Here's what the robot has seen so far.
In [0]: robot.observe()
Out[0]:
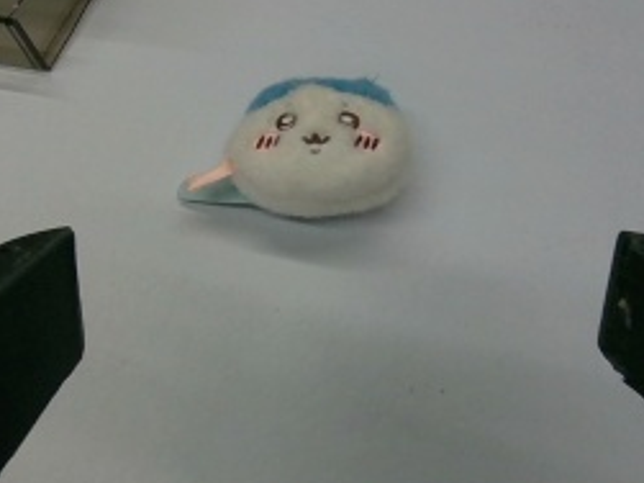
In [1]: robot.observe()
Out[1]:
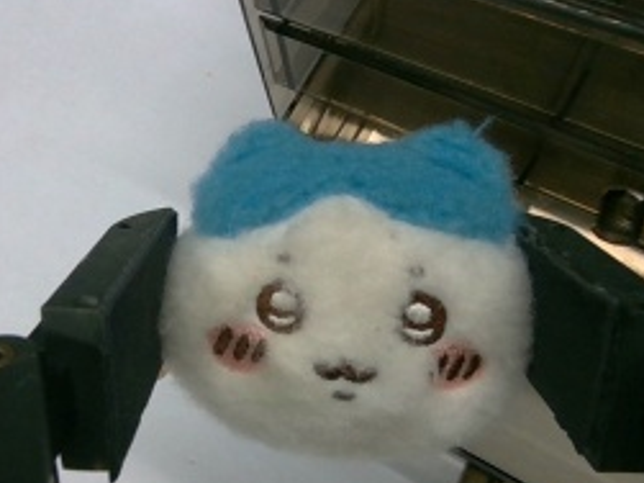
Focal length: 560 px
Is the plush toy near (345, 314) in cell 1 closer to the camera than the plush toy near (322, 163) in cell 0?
Yes

